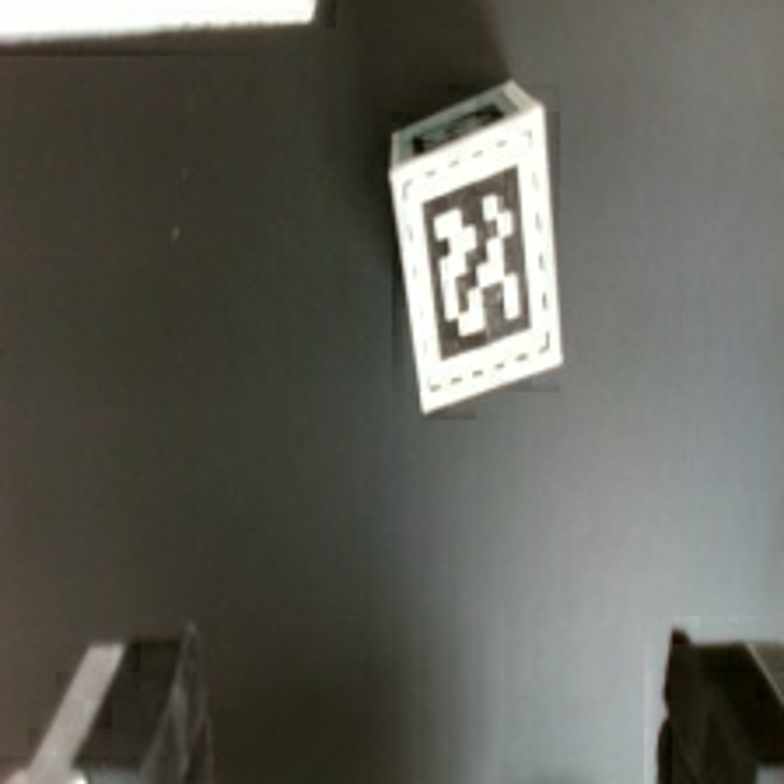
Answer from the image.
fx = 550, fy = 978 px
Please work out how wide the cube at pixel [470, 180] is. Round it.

approx. 3 cm

